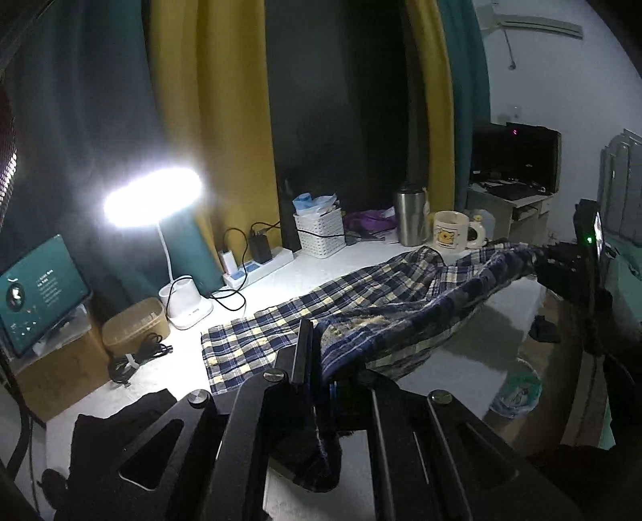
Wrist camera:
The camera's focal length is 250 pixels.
Range to the white table at pixel (321, 265)?
Answer:
62.4 centimetres
For the lit desk lamp at pixel (154, 202) and the white basket at pixel (321, 237), which is farther from the camera?
Answer:
The white basket
Relative to the camera, is the power strip at pixel (261, 268) nearer than point (401, 82)? Yes or no?
Answer:
Yes
What depth would a depth sensor at the camera report for point (194, 161)?
Answer:
40.6 centimetres
Distance from the lit desk lamp at pixel (154, 202) to the white basket at pixel (321, 237)?
Answer:
40.0 centimetres
please estimate depth for point (335, 135)
Answer:
70.8 centimetres
